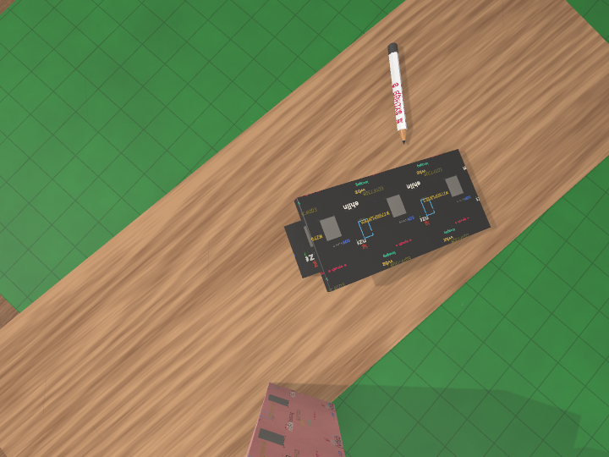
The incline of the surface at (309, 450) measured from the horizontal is 90 degrees.
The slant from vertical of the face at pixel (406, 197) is 75 degrees.
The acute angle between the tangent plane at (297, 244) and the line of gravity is 90 degrees.
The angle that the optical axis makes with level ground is 84 degrees.
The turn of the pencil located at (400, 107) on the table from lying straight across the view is 85 degrees.
